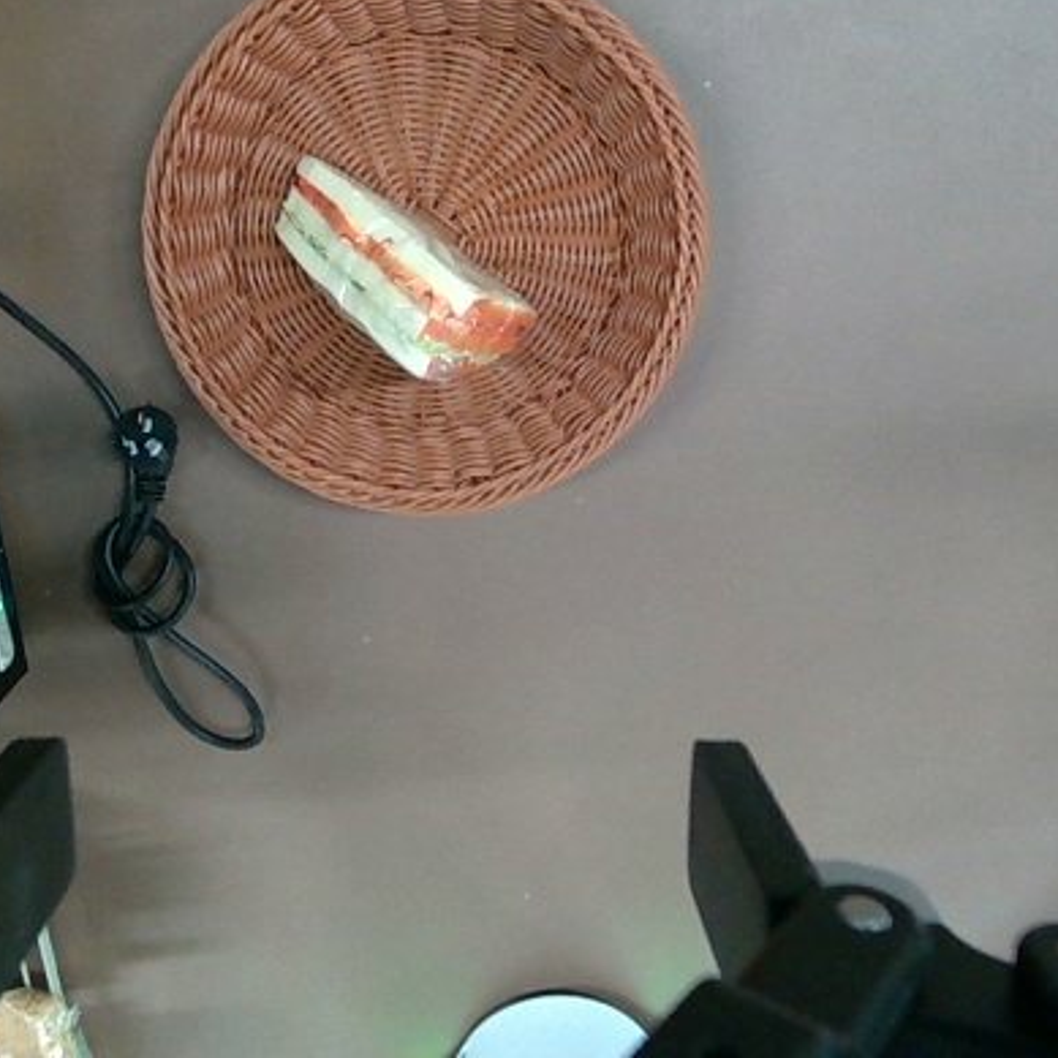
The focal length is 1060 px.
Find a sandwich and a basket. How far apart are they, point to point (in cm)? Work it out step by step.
Sandwich: pixel (401, 273), depth ≈ 50.0 cm
Basket: pixel (542, 55), depth ≈ 55.3 cm
Offset across the image ≈ 14.1 cm
Depth offset = 55.3 − 50.0 = 5.3 cm
Distance = √(offset across the image² + depth offset²) = √(14.1² + 5.3²) = 15.1 cm
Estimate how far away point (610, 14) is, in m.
0.517
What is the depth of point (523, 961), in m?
0.716
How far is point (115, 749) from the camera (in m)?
0.677
